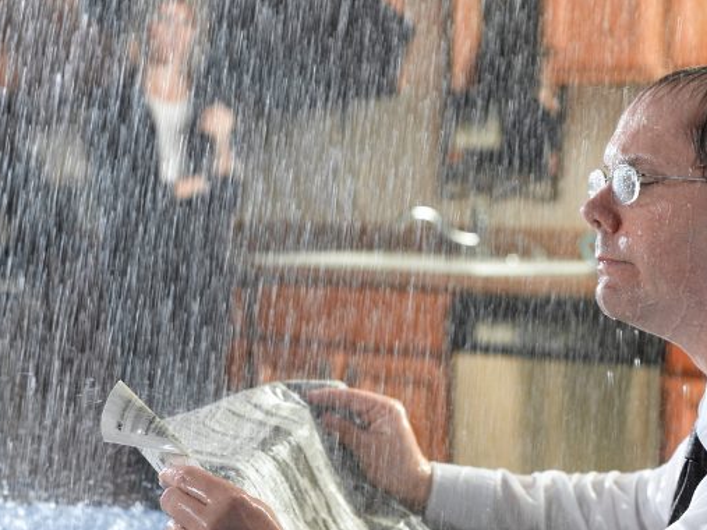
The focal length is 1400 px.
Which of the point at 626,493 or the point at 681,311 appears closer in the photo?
the point at 681,311

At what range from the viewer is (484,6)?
150 inches

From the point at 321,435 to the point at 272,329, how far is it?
228cm

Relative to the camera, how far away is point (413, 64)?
411 centimetres

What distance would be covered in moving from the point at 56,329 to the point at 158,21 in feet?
2.90

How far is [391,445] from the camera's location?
1.46m

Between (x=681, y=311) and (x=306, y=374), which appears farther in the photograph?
(x=306, y=374)

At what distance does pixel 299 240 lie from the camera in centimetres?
422

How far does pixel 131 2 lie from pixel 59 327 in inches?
37.3

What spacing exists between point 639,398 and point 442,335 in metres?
0.51

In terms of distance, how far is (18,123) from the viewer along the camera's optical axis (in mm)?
4144

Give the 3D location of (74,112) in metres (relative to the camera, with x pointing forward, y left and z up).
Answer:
(4.11, 0.82, 0.45)

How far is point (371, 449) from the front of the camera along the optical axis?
1458 millimetres

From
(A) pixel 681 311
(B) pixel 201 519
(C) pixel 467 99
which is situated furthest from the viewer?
(C) pixel 467 99

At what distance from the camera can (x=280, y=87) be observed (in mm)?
4180

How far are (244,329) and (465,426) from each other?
2.25ft

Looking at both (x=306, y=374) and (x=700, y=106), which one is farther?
(x=306, y=374)

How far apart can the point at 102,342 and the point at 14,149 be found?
2.57 feet

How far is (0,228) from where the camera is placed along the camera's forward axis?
12.9ft

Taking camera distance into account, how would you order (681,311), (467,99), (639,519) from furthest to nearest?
(467,99), (639,519), (681,311)

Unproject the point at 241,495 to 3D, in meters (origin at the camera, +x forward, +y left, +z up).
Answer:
(1.00, 0.08, -0.17)

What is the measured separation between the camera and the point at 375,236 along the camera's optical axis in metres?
4.05

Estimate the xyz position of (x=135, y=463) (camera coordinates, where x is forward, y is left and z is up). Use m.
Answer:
(2.30, 0.36, -0.33)
